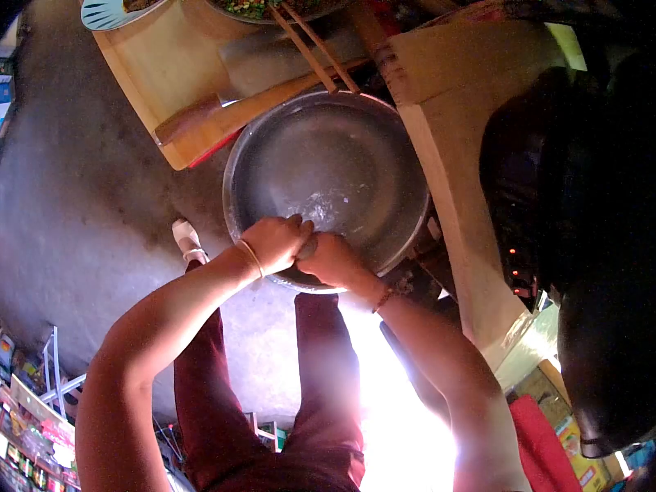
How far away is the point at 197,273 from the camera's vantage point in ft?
0.839

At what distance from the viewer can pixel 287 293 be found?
41.54 inches

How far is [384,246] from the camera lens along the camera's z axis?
50.7 centimetres

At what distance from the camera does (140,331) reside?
0.615ft

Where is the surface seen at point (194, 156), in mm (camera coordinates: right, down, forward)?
(-177, -122, 289)

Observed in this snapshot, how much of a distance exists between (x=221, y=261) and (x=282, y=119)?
0.277 m

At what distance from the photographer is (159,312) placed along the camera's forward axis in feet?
0.697

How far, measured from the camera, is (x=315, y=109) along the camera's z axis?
0.413 m

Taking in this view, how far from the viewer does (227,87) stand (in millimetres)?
253

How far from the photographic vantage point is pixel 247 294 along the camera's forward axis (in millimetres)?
1023

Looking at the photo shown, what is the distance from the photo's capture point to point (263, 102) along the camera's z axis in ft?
0.927

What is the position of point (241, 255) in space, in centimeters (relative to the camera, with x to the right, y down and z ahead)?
(-10.8, 1.1, 30.4)

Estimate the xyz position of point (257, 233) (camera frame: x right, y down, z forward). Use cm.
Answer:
(-9.5, -1.8, 33.2)

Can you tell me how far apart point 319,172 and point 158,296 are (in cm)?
33.8
